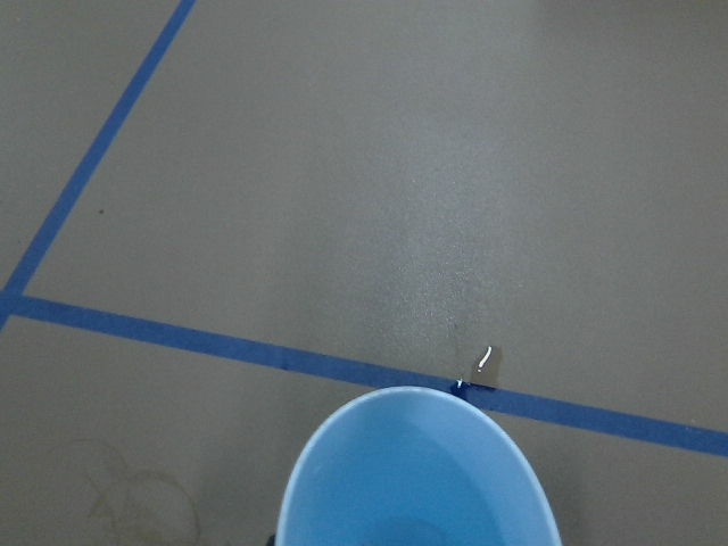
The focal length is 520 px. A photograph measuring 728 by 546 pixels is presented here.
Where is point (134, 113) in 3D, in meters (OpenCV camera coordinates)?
(-0.131, -0.090, 0.298)

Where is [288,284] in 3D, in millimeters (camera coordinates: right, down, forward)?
(-36, 7, 246)

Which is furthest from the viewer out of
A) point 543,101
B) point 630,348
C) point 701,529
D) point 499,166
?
point 543,101

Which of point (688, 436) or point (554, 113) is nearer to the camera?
point (688, 436)

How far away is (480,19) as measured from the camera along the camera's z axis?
1.118ft

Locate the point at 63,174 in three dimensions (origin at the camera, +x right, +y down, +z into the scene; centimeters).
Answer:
(-15.9, -5.1, 27.7)

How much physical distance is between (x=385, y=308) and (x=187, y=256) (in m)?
0.099

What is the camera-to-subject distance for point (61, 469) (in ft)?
0.674

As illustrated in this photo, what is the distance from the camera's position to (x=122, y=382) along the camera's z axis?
0.223 m

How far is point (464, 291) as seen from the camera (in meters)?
0.245

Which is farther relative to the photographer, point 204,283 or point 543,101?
point 543,101

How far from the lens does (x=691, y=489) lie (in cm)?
20.4

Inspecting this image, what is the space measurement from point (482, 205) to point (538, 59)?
120 mm

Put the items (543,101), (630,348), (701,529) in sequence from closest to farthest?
(701,529)
(630,348)
(543,101)

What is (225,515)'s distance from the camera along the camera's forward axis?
0.198 metres

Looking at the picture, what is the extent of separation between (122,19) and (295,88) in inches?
5.17

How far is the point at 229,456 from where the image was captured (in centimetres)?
20.8

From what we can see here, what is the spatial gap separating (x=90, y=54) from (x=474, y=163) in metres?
0.244

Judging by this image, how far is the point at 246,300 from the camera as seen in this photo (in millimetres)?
242

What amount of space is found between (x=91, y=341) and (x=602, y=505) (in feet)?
0.728

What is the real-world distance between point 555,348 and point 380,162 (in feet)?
0.427

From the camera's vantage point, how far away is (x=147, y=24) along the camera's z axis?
33.6cm

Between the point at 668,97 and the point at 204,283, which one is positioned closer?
the point at 204,283
